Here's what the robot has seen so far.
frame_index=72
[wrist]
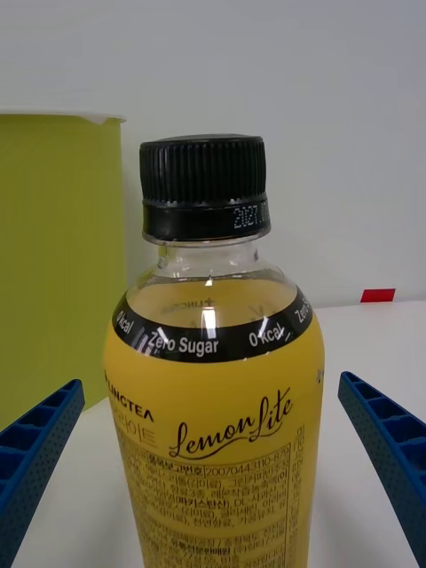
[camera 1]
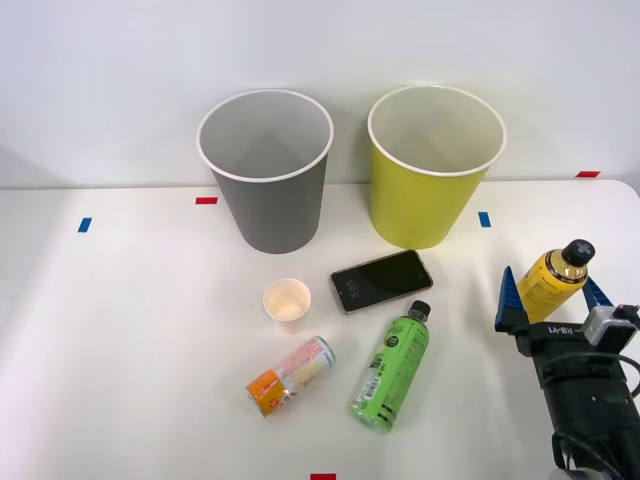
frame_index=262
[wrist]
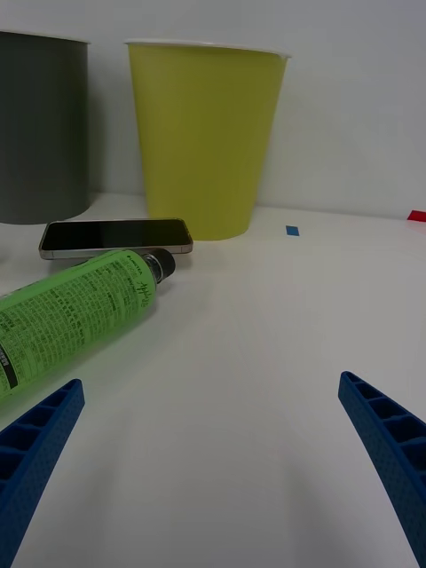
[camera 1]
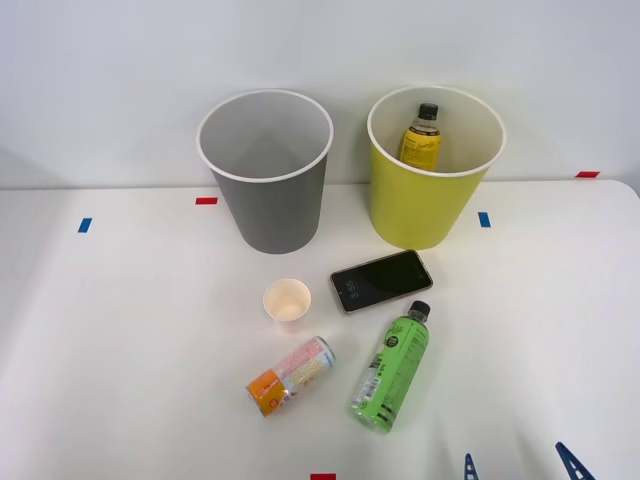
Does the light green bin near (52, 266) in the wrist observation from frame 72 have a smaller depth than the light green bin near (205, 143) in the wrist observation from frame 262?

Yes

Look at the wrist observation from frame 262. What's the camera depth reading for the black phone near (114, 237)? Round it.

About 39 centimetres

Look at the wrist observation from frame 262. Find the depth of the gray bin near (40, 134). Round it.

About 44 centimetres

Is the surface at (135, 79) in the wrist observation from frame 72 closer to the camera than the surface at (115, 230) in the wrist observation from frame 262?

Yes

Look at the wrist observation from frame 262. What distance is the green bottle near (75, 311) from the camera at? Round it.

About 25 centimetres

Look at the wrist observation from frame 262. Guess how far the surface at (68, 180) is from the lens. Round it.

About 50 centimetres

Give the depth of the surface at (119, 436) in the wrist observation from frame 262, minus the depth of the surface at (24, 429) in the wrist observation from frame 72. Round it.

11 centimetres

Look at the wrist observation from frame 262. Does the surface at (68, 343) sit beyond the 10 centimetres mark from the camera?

Yes

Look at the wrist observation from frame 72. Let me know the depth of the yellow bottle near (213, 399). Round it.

About 7 centimetres

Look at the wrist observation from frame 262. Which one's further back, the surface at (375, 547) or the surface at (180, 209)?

The surface at (180, 209)

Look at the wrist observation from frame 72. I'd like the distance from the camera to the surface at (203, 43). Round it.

About 34 centimetres

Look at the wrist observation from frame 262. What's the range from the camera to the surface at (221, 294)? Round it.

About 37 centimetres

